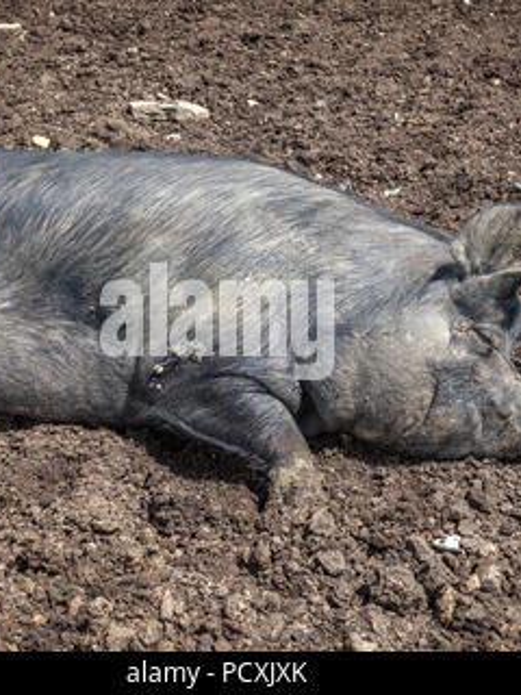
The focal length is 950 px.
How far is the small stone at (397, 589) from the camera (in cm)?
323.2
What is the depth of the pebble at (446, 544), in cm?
339.8
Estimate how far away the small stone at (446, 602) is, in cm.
321.2
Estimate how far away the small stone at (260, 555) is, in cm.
335.4
